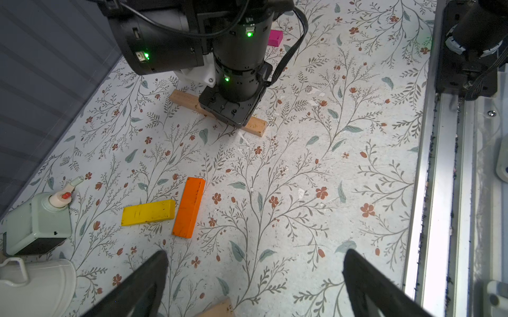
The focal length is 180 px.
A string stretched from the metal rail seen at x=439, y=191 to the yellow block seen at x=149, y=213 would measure 0.43 metres.
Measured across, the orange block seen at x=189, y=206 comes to 0.03 metres.
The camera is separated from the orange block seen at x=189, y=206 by 0.29 metres.
